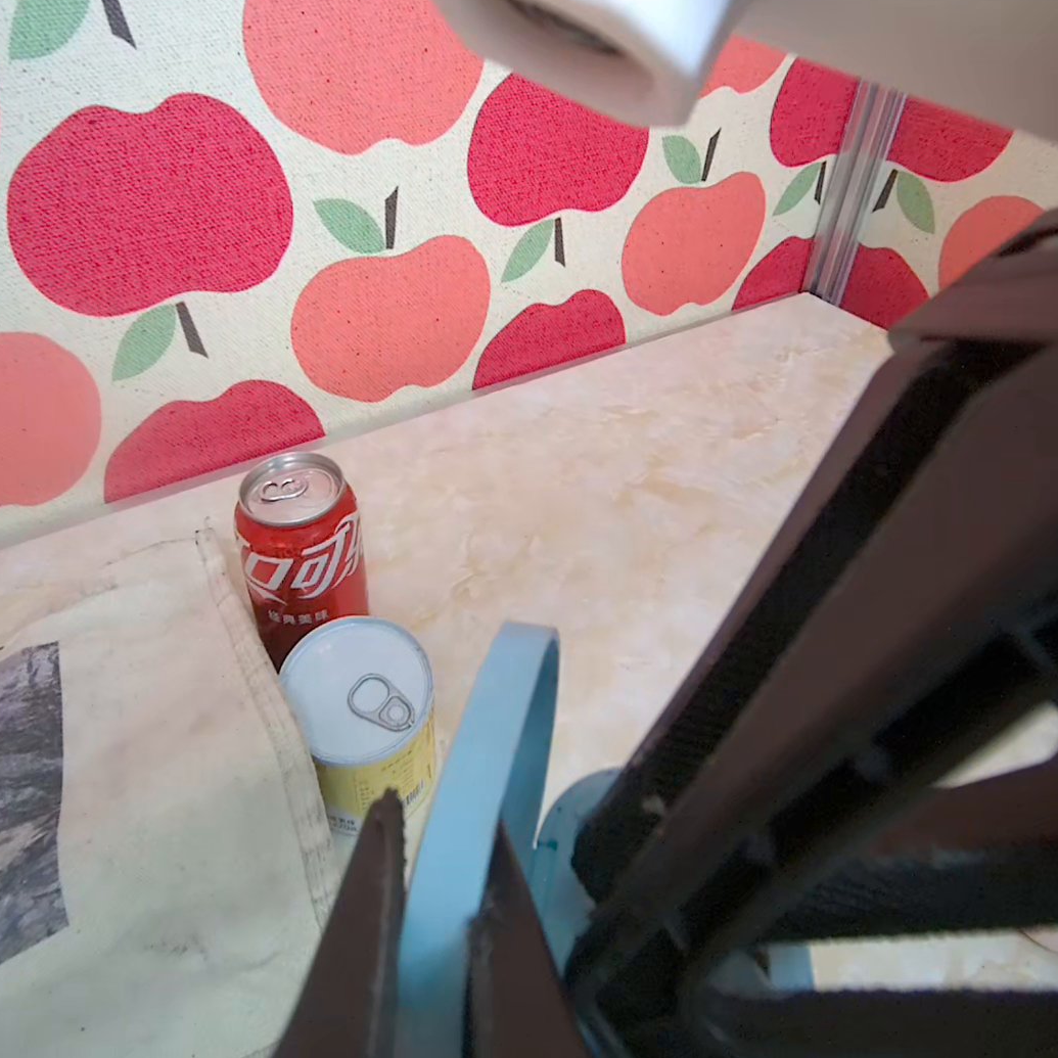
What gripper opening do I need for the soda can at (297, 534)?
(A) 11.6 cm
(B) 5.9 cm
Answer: B
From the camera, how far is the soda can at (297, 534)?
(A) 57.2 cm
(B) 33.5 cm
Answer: B
